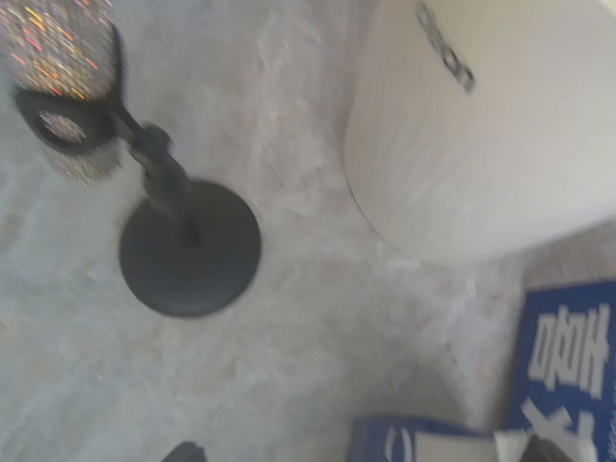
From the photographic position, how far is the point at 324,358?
37.4 cm

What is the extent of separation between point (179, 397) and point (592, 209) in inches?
12.70

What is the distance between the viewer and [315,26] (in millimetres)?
470

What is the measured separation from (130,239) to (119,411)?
0.12 meters

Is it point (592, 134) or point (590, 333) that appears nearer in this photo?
point (592, 134)

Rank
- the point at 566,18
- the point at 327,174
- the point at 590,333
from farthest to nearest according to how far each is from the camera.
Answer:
1. the point at 327,174
2. the point at 590,333
3. the point at 566,18

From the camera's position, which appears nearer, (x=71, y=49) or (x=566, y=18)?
(x=566, y=18)

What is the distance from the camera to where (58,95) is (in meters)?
0.18

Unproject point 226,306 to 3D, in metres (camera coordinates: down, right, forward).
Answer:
(0.059, -0.065, 0.373)

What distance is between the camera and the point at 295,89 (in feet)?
1.46

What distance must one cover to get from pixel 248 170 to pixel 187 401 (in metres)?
0.19

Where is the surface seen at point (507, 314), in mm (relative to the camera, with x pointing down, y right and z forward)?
(79, 200, 403)

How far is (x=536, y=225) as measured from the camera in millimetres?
261

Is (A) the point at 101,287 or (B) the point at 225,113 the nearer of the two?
(A) the point at 101,287

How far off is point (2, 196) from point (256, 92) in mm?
227

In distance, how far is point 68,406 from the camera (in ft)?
1.14

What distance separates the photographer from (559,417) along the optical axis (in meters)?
0.31

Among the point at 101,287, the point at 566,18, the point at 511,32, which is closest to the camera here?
the point at 566,18

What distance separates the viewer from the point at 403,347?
38.3 centimetres

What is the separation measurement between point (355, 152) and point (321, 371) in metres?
0.18

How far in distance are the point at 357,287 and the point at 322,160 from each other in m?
0.12

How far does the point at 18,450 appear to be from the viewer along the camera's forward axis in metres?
0.34

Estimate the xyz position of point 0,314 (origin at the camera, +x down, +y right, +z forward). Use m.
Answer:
(0.058, -0.228, 0.361)
